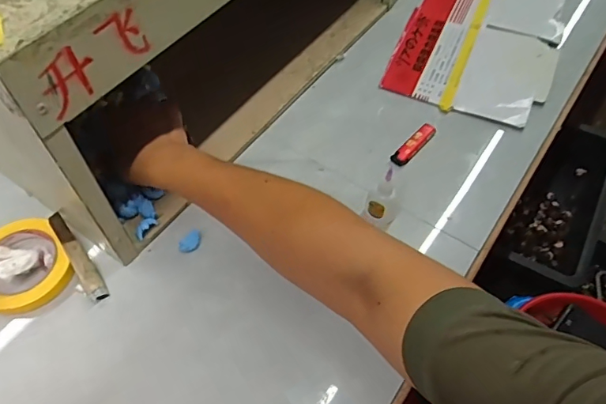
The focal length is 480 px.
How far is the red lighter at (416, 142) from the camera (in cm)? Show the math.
Edge pixels: (432, 125), (394, 164)
Actual span ≈ 7.1 cm
Span in the image = sqrt((432 - 394)^2 + (164 - 125)^2) = 54 px
Depth = focal length * actual span / span in the image = 480 * 7.1 / 54 = 63.1 cm
